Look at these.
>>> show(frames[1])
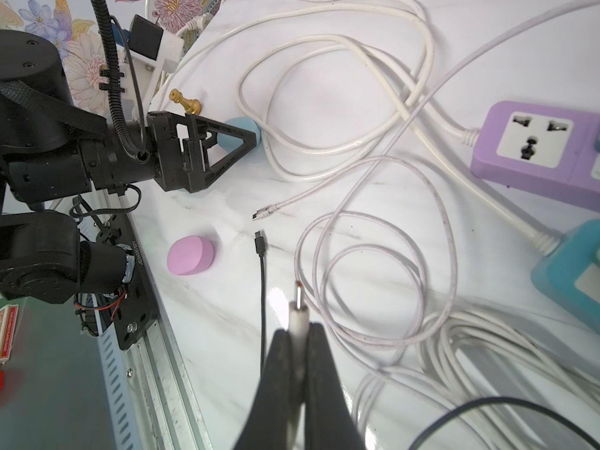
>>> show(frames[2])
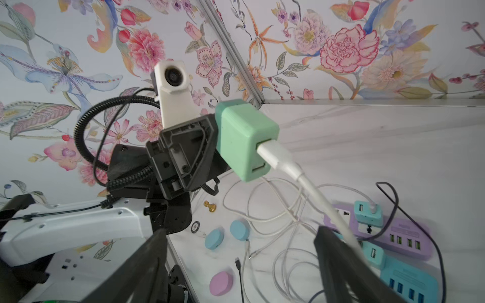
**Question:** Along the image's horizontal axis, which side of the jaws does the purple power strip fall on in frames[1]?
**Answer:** right

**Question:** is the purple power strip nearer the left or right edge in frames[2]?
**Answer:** right

